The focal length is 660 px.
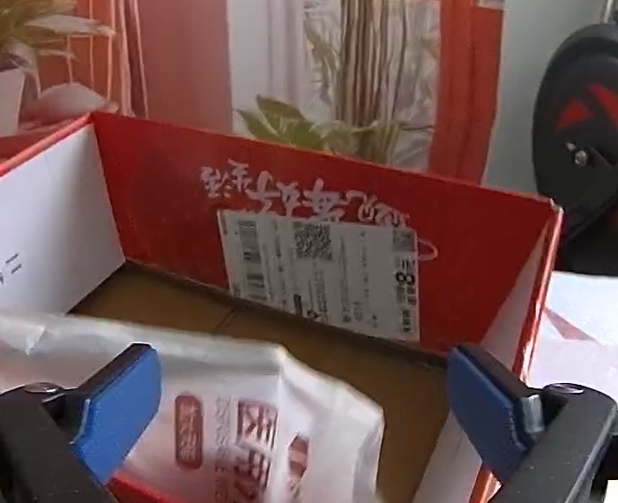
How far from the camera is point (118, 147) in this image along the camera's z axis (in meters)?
0.440

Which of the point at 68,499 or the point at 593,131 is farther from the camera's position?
the point at 593,131

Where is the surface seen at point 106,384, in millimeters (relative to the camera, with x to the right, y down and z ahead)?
(-33, 22, 104)

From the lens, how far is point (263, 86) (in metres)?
0.869

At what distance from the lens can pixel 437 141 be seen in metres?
0.983

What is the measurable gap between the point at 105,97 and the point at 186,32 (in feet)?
0.449

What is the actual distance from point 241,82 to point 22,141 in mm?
303

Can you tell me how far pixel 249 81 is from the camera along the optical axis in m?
0.860

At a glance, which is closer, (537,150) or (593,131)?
(593,131)

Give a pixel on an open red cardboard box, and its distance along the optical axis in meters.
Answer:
(160, 193), 0.443 meters

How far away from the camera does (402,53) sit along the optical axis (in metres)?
0.887

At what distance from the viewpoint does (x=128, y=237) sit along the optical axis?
1.580 ft

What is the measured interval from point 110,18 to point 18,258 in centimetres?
47.7

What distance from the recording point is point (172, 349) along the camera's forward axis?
0.690 feet

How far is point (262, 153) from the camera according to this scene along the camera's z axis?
0.392 meters

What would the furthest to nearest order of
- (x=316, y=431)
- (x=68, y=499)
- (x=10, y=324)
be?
(x=10, y=324), (x=316, y=431), (x=68, y=499)

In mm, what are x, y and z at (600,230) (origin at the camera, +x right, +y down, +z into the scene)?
(546, -32, 1155)

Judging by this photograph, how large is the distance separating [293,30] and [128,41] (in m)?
0.216
